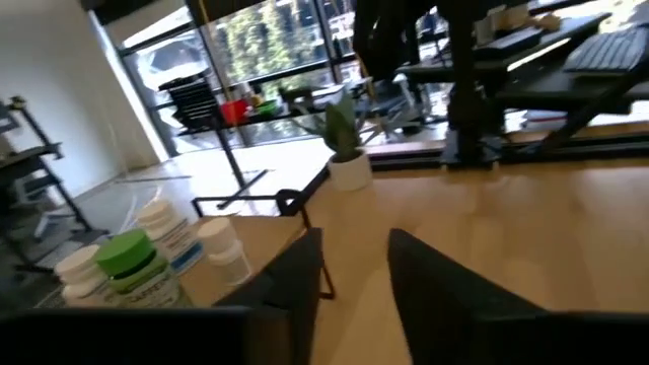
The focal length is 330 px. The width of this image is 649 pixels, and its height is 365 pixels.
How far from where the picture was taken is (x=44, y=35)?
11.314 ft

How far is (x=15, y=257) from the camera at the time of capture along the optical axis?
8.849 ft

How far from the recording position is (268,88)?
379.4cm

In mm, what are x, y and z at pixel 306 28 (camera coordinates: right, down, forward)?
(-217, -1654, 3468)

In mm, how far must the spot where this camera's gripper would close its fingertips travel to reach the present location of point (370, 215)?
669

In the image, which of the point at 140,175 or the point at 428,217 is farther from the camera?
the point at 140,175

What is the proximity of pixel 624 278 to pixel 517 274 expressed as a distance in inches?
4.67

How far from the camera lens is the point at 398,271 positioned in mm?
92

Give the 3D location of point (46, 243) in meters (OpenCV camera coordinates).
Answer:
(-2.512, 0.528, 2.900)

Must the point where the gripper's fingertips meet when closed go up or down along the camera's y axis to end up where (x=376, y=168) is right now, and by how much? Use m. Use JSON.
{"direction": "up", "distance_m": 0.065}

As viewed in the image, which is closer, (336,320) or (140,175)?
(336,320)

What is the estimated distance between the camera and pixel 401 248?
9.2 centimetres

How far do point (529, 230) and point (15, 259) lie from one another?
367.5cm

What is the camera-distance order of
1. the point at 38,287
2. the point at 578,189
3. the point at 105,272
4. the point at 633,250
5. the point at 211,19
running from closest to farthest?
the point at 105,272 < the point at 633,250 < the point at 578,189 < the point at 38,287 < the point at 211,19

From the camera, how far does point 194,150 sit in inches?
168.77

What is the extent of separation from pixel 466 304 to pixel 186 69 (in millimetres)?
4442

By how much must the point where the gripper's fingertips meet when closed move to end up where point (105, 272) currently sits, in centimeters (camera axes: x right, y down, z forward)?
(-24.5, 7.4, 23.6)

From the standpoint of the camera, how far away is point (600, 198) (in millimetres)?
568

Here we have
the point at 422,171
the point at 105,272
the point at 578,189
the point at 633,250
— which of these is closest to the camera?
the point at 105,272

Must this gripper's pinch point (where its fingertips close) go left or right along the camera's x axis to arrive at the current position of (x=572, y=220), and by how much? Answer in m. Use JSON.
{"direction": "right", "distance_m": 0.399}

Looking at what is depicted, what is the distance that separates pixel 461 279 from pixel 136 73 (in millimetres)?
4830

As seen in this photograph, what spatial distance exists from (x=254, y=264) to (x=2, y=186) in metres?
3.29

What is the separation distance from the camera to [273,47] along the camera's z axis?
11.853 ft

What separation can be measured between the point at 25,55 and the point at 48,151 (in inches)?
53.38

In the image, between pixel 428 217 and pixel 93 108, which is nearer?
pixel 428 217

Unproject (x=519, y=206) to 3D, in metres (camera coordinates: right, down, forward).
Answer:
(0.366, 0.041, 0.620)

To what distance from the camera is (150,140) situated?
4.24 m
